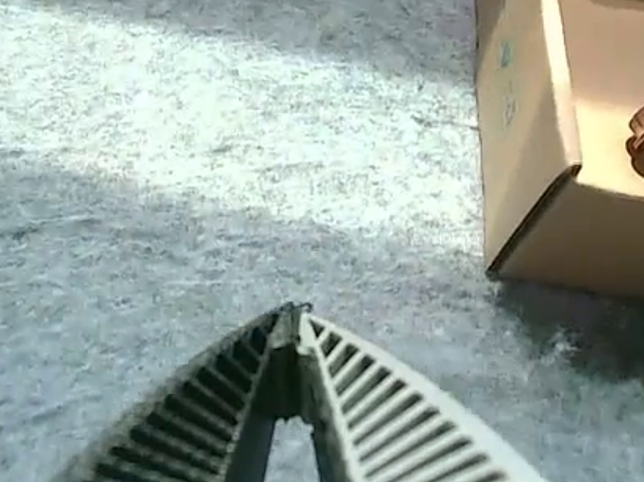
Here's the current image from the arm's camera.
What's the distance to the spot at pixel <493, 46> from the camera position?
Depth: 22.7 cm.
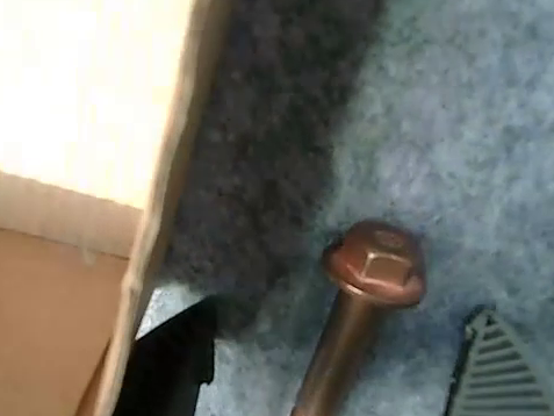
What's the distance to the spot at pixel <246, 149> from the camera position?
Depth: 10.7 cm.
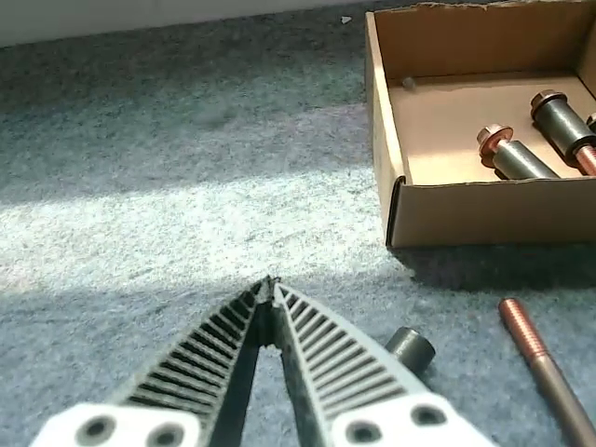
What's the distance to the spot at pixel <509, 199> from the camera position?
Depth: 18.6 cm.
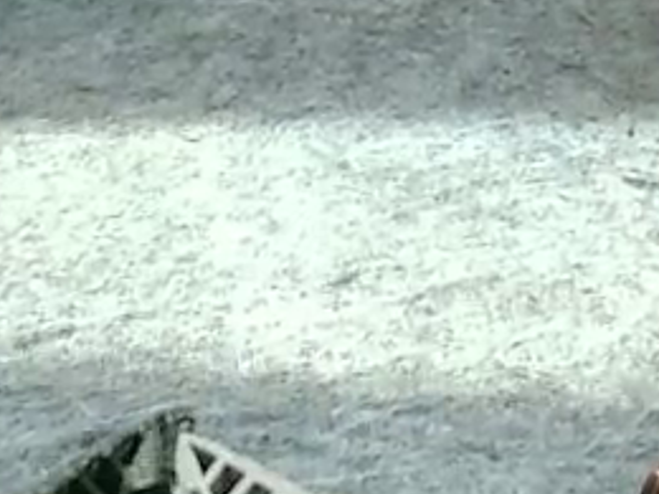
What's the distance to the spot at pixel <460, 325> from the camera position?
Depth: 22.3 cm.
